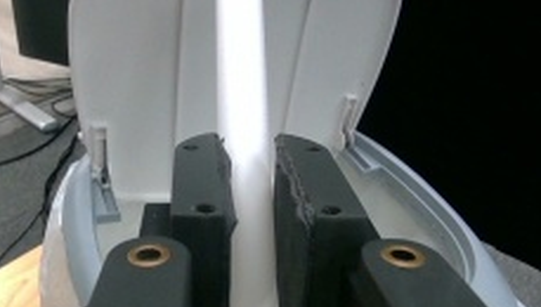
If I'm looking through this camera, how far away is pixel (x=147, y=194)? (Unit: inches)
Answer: That's 10.6 in.
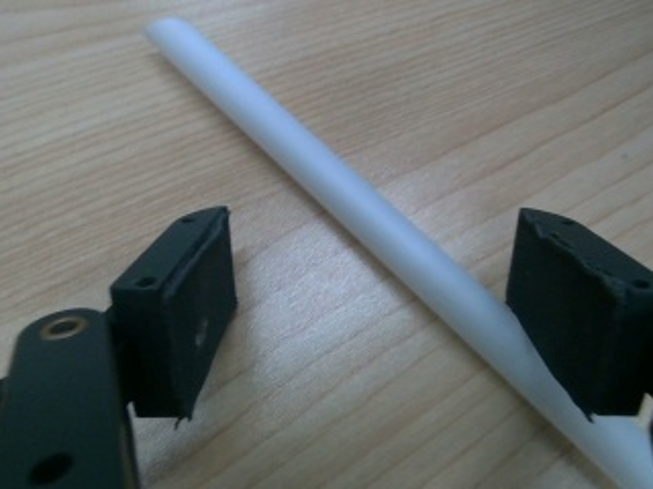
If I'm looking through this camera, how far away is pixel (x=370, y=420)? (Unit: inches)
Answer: That's 3.9 in.
